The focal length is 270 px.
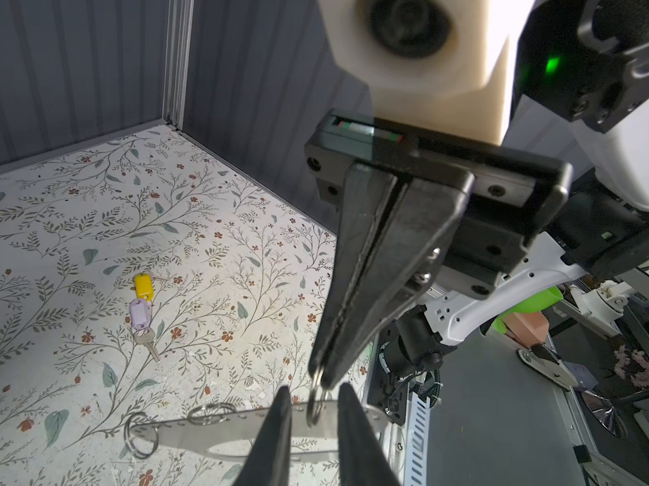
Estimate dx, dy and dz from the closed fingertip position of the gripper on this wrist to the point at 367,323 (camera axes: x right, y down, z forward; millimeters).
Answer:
(20, -23, 6)

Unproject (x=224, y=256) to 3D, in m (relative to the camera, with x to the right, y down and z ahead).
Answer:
(-0.199, 0.025, 0.533)

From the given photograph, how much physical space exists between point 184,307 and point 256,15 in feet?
1.920

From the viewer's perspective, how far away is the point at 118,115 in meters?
0.626

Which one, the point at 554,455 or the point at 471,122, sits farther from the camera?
the point at 554,455

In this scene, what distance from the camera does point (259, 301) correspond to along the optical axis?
1.654 feet

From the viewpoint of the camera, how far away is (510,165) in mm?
103

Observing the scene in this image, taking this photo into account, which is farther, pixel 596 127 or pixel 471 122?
pixel 596 127

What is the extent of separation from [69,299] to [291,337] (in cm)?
33.2

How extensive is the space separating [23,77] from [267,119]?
44.2cm

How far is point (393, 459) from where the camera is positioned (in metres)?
0.434

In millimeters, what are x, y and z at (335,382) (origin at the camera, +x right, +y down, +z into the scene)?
(4, 49, 102)

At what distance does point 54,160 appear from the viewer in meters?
0.495

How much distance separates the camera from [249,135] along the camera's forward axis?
2.420ft

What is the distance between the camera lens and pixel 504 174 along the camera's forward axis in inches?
4.07

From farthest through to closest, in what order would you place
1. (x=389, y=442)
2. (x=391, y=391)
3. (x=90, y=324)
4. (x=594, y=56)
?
(x=391, y=391), (x=389, y=442), (x=90, y=324), (x=594, y=56)

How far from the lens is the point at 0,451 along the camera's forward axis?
0.856ft

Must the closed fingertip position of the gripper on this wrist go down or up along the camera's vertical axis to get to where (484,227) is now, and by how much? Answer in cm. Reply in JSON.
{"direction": "up", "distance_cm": 5.6}

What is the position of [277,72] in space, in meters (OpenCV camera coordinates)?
(-0.111, -0.372, 0.630)

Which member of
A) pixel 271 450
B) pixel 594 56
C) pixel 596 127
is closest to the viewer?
pixel 271 450

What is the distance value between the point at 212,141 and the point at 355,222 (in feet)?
2.635

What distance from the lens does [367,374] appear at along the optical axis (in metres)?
0.511

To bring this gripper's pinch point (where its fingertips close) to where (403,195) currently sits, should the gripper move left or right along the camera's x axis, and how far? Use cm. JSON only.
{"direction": "right", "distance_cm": 3.3}

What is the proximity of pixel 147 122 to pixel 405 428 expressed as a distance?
89.3 cm

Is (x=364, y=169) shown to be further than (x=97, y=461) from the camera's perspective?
No

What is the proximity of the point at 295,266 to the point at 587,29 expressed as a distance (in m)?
0.522

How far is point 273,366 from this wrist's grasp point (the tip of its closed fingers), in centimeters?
38.0
